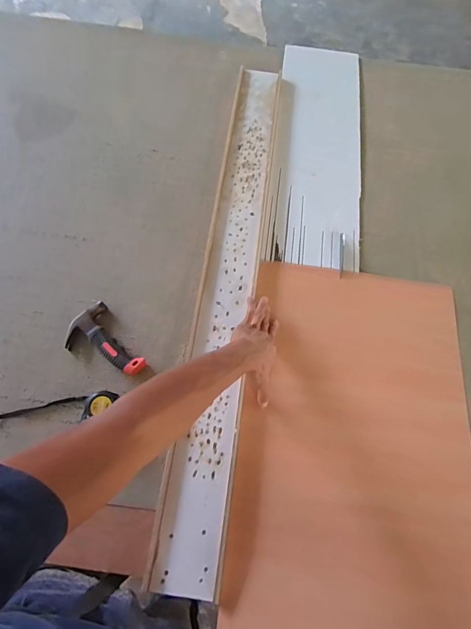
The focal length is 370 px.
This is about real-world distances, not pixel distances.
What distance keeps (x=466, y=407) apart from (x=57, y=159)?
1000 millimetres

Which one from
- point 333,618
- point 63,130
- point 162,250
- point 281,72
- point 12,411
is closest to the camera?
point 333,618

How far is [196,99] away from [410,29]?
205.9cm

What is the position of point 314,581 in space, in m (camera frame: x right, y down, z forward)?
(0.127, 0.429, 0.598)

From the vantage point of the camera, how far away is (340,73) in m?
1.001

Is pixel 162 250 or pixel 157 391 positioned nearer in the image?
pixel 157 391

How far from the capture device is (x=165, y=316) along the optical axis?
73.0 cm

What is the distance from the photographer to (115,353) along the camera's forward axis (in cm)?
66.7

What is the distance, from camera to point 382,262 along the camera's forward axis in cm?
78.3

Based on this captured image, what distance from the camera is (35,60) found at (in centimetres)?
95.2

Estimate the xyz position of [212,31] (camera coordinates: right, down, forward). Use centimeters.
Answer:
(-11.9, -148.7, 196.2)

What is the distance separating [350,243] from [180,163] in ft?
1.410

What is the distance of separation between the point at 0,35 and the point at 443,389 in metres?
1.304

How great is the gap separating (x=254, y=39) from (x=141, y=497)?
2485 mm

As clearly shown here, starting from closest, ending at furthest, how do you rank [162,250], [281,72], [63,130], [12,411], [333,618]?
[333,618], [12,411], [162,250], [63,130], [281,72]

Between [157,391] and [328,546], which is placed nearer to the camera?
[157,391]

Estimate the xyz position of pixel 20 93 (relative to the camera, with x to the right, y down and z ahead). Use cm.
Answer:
(-53.1, -54.5, 92.0)

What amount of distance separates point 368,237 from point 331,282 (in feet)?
0.559

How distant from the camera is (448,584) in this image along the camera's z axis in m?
0.543

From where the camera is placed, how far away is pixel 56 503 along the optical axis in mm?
254

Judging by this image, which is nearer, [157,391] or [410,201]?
[157,391]

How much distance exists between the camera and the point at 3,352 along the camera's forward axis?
0.676 meters

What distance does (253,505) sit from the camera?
583mm
